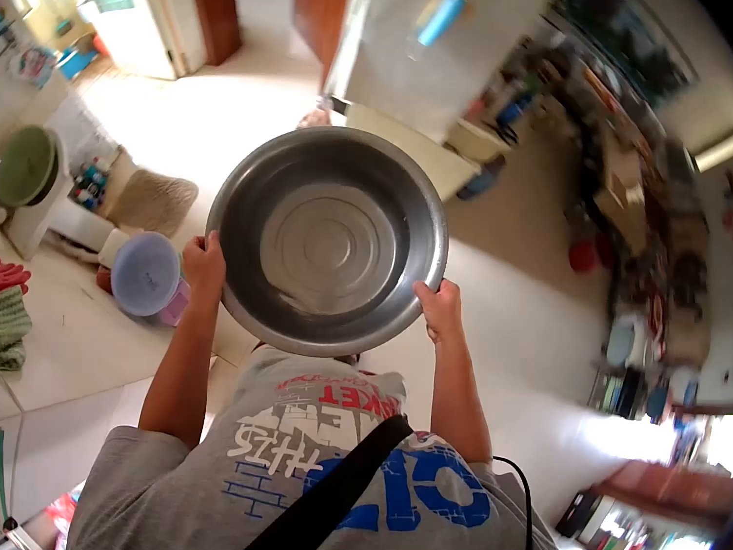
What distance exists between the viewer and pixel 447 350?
438 millimetres

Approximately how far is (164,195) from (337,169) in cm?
121.2

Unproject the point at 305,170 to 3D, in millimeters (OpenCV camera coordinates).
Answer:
(-110, -195, 527)

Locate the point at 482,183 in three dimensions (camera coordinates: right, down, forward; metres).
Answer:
(0.631, -0.486, 1.484)

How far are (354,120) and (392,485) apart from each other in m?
1.10

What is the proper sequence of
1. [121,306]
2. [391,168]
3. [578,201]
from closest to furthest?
[391,168] → [121,306] → [578,201]

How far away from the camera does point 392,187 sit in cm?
56.8

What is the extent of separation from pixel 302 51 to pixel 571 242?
7.532ft

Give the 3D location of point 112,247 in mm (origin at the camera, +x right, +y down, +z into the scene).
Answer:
(-1022, -119, 896)

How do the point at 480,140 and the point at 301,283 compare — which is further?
the point at 480,140

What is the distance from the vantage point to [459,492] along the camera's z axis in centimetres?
20.9

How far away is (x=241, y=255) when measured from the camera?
576 millimetres

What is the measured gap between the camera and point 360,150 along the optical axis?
1.724 feet

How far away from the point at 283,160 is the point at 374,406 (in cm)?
43.3

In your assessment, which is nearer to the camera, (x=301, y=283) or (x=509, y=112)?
(x=301, y=283)

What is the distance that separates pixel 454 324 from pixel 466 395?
112 mm

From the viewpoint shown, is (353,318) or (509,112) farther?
(509,112)

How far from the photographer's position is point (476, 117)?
86.1cm

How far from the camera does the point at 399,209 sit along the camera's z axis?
23.74 inches

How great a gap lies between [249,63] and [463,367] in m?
1.99

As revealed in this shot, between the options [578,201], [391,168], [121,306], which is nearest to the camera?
[391,168]

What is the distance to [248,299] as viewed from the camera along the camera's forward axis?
562 mm

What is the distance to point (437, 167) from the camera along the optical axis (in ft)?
3.54
